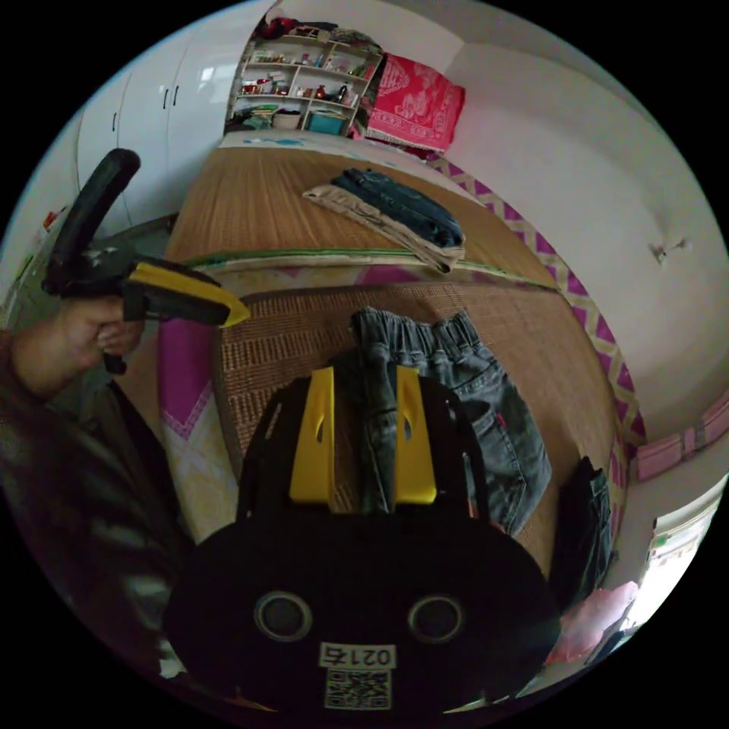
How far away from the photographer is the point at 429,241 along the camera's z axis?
0.46m

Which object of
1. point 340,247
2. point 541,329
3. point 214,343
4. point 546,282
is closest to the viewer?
point 214,343

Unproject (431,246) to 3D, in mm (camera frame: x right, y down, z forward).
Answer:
(151, -311, 463)

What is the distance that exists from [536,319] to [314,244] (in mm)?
804

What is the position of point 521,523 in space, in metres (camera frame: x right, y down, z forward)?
(0.253, 0.247, 0.256)

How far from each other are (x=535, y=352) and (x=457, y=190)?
1565 mm

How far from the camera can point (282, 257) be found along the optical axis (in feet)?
1.09

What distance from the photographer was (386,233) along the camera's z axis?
459 millimetres

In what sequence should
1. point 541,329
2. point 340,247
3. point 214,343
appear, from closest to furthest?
point 214,343 → point 340,247 → point 541,329

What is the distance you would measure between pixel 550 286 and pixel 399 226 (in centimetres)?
126.4

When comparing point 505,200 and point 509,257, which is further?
point 505,200

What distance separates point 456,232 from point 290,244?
42.3cm

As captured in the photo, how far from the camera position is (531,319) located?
2.109 feet

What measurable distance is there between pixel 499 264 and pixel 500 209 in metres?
1.30

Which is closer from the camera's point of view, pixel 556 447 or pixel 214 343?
pixel 214 343

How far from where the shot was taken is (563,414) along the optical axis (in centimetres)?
49.8

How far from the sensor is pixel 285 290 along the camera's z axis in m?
0.30

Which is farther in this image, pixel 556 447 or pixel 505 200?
pixel 505 200

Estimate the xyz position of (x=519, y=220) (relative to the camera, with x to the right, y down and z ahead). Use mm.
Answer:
(1242, -1276, 1266)

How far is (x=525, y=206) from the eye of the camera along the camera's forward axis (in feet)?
3.87

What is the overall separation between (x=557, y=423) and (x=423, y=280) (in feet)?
1.77

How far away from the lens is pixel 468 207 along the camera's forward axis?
3.481ft

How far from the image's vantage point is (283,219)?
1.243ft
